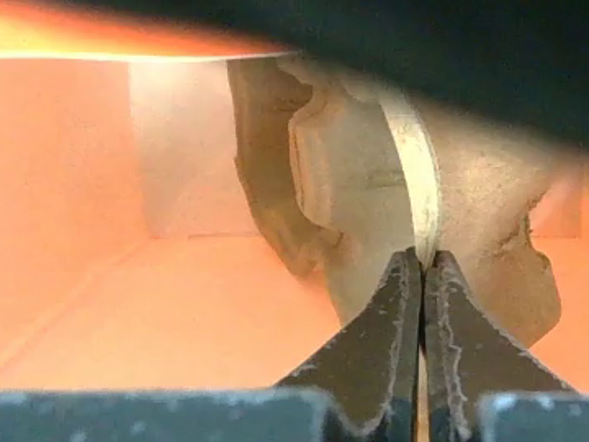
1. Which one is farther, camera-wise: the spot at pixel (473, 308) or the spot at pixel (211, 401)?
the spot at pixel (473, 308)
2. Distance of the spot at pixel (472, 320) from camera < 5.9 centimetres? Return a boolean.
false
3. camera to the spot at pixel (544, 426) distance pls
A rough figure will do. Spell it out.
three centimetres
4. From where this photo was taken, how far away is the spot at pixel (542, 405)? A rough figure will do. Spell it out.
three centimetres
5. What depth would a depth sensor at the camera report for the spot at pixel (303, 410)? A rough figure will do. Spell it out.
three centimetres
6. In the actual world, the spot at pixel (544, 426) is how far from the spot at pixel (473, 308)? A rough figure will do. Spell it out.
eight centimetres
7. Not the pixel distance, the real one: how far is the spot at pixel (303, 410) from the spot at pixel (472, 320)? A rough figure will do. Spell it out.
seven centimetres
